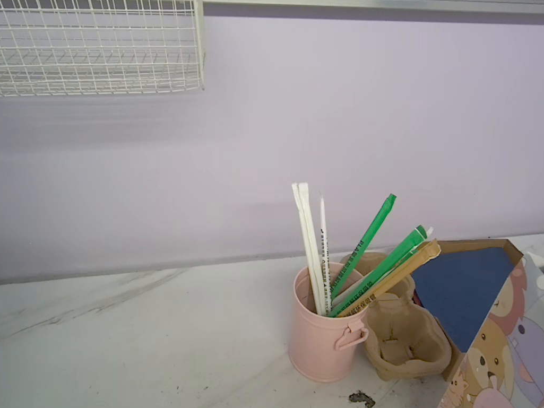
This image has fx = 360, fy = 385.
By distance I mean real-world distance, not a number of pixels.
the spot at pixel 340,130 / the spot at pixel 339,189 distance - 10cm.
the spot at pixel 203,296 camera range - 56cm.
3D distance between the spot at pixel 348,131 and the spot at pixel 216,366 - 39cm.
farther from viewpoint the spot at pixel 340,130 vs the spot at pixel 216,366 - The spot at pixel 340,130.
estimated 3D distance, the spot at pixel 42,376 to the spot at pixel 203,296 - 23cm.
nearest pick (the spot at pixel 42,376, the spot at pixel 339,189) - The spot at pixel 42,376.
